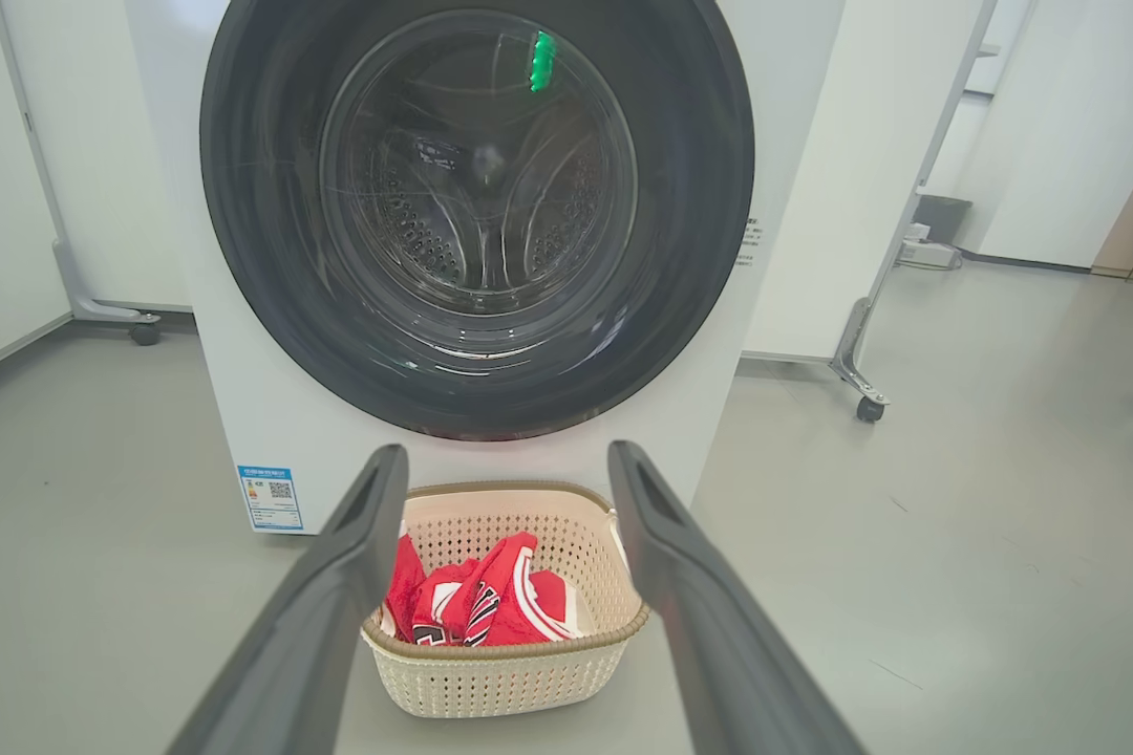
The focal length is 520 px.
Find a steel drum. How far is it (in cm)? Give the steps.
Location: (476, 210)
Opposite edges: (324, 180), (631, 155)
Size in pixels = √((631 − 324)² + (180 − 155)²) = 308 px
True size ≈ 29.9 cm
Depth = focal length × true size / size in pixels = 520 × 29.9 / 308 = 50.5 cm
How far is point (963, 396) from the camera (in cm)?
124.4
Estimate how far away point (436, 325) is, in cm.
57.1
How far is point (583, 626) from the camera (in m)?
0.56
